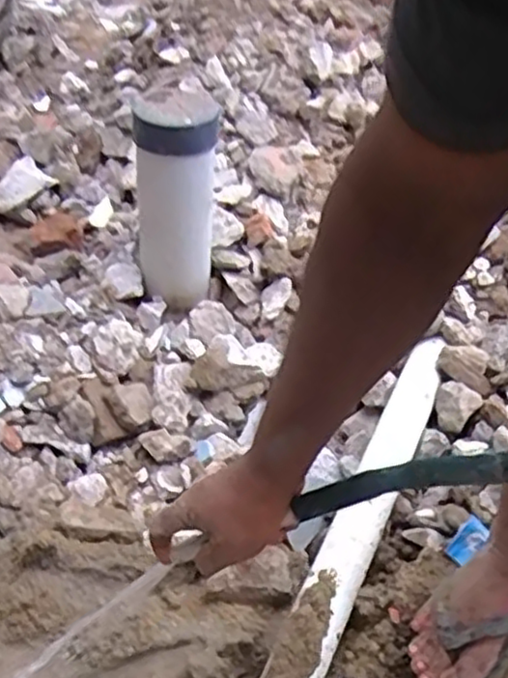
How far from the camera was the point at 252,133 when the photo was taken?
1.294 metres

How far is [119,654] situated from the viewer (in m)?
0.761

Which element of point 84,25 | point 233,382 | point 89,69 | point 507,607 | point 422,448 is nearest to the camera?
point 507,607

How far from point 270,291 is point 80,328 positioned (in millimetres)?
306

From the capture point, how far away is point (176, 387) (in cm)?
104.4

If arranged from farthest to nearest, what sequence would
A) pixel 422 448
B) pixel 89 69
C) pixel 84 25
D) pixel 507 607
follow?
pixel 84 25 > pixel 89 69 > pixel 422 448 > pixel 507 607

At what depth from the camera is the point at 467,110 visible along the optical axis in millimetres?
283

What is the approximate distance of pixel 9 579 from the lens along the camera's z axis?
0.826 m

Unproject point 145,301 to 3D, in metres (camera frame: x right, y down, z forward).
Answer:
(-0.175, -0.059, 1.125)

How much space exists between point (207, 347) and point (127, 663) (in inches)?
19.48

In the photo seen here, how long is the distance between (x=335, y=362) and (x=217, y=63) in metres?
1.027

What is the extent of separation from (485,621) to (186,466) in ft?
1.340

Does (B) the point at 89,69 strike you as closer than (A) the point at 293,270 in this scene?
No

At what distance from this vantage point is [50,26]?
166.1cm

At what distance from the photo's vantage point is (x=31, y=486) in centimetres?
90.6

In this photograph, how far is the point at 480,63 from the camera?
0.267 m

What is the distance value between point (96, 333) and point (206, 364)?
0.173 metres

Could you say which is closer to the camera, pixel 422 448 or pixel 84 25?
pixel 422 448

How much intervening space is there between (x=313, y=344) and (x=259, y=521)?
14.9 centimetres

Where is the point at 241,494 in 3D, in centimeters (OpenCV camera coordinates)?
(-0.9, 11.2, 50.3)

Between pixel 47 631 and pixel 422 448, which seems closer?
pixel 47 631

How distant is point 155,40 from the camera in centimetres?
150.0

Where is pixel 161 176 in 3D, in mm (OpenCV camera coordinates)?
(-141, -247, 1078)
